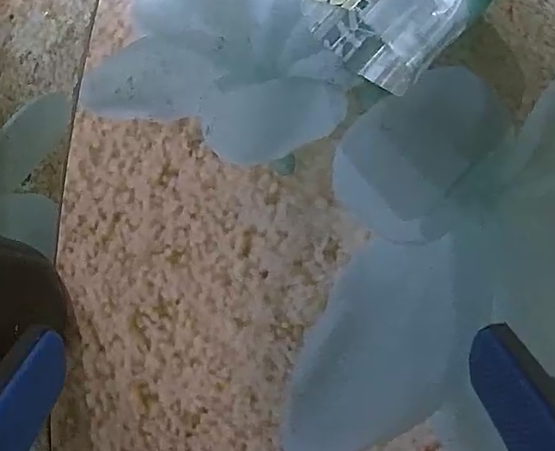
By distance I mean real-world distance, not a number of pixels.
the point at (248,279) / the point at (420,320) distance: 3 inches
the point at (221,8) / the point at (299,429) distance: 9 inches
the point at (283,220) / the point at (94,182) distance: 4 inches
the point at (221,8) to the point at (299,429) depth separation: 2 inches
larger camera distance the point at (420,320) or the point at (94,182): the point at (94,182)
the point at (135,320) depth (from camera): 9 inches
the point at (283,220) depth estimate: 9 inches
